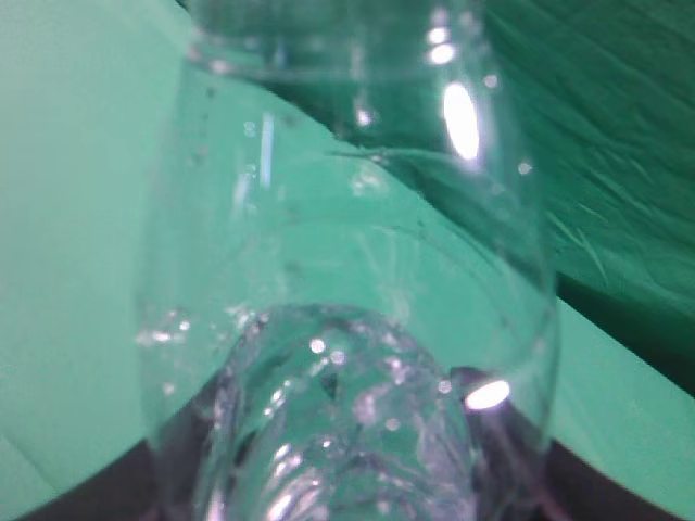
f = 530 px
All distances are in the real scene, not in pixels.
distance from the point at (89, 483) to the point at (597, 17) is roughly 42.5 centimeters
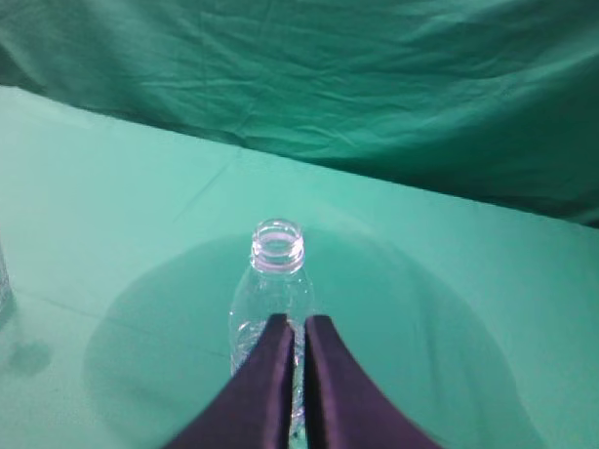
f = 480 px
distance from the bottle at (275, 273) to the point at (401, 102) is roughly 43.7 centimeters
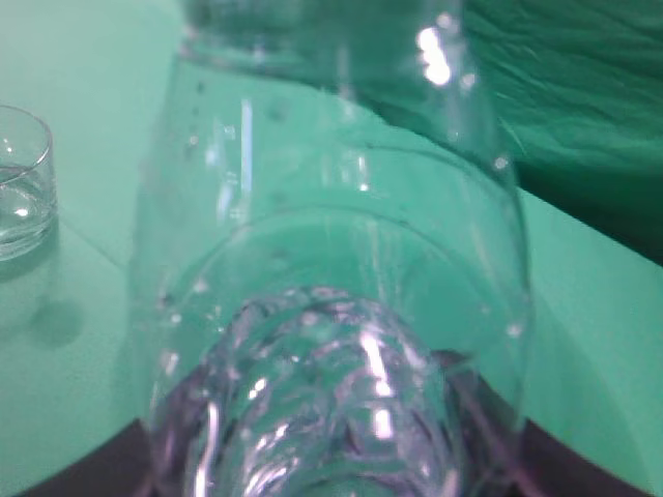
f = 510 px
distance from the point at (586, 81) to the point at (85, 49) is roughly 52.9 centimeters
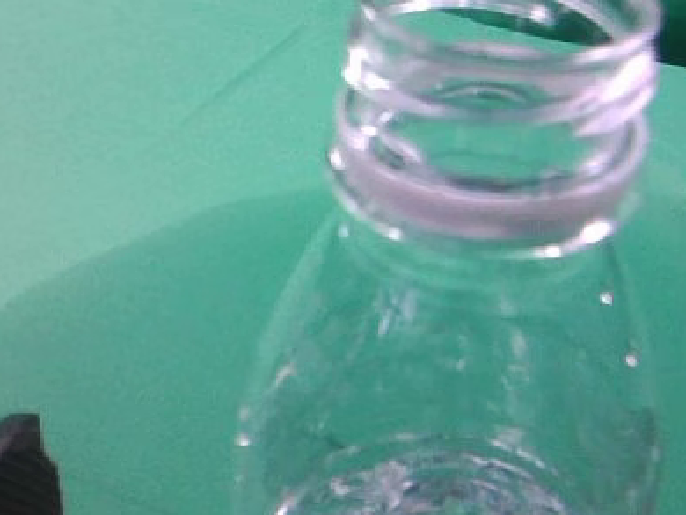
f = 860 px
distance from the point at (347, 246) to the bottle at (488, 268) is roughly 5.5 centimeters
